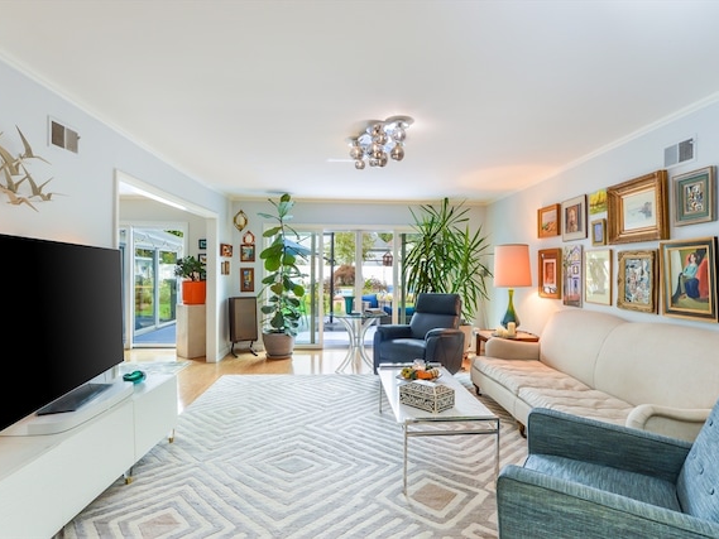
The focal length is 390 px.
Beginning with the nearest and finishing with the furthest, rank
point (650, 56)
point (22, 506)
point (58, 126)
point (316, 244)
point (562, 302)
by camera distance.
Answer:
point (22, 506)
point (650, 56)
point (58, 126)
point (562, 302)
point (316, 244)

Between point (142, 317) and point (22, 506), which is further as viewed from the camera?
point (142, 317)

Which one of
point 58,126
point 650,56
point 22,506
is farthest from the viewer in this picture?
point 58,126

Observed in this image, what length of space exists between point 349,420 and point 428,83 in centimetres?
259

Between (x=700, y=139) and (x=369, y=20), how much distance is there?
7.76ft

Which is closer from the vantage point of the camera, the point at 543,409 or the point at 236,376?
the point at 543,409

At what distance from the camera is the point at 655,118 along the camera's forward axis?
2760 mm

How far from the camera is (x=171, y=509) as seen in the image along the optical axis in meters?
2.09

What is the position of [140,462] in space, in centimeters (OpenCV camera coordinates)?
(-143, 127, 258)

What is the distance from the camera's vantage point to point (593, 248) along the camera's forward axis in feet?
11.8

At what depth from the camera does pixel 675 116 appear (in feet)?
8.81

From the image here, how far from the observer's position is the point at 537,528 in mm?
1174

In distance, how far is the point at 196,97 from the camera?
2465 mm

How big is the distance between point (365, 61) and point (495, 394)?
2.70 metres

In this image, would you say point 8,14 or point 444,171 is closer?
point 8,14

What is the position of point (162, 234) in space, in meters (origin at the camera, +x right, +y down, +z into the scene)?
(-3.49, -0.63, 6.97)

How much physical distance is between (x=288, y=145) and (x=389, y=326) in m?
2.29

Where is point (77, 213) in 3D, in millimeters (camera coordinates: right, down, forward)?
(-1805, -356, 2525)

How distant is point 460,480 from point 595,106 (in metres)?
2.56

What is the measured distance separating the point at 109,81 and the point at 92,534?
239 centimetres

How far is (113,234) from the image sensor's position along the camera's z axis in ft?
9.50

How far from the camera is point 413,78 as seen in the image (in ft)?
7.20

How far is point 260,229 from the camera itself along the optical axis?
598 cm
